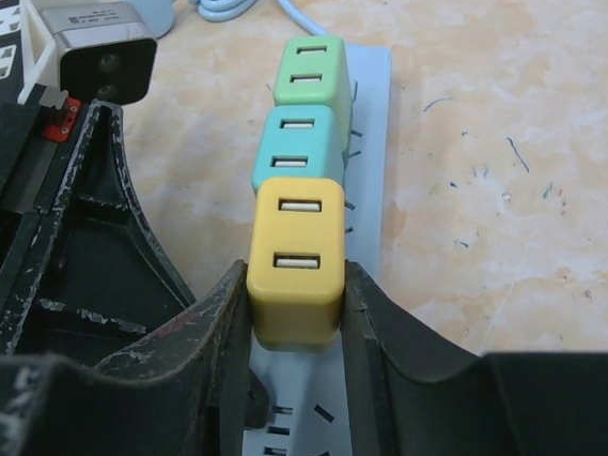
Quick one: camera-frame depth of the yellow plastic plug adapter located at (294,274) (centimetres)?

I'd estimate 12.1 cm.

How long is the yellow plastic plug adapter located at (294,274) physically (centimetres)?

around 4.8 cm

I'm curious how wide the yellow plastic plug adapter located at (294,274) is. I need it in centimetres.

2.5 cm

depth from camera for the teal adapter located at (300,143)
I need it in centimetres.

The camera is 16.0 cm from the teal adapter located at (300,143).

